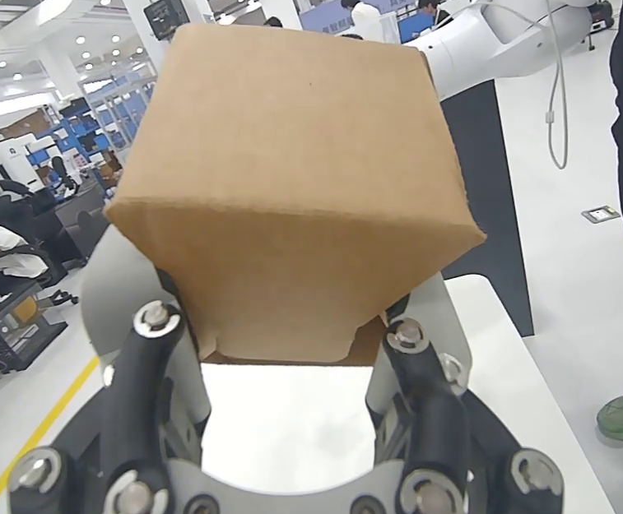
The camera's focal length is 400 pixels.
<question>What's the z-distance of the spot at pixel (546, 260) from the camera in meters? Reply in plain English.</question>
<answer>Around 1.72 m.</answer>
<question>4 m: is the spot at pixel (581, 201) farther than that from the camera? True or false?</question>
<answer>false</answer>
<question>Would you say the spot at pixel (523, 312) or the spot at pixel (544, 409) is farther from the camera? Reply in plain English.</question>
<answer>That's the spot at pixel (523, 312).</answer>
